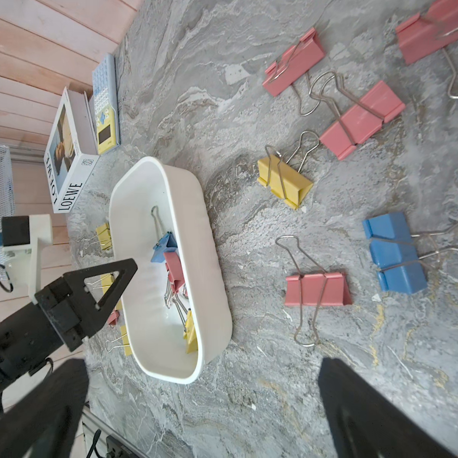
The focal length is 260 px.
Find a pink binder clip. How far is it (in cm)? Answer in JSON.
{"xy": [323, 288], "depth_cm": 21.5}
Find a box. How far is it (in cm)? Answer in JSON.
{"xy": [71, 155], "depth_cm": 58.3}
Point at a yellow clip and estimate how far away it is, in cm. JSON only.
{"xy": [104, 245], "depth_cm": 54.2}
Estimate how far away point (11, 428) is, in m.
0.062
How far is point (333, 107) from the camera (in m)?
0.214
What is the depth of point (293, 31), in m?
0.235
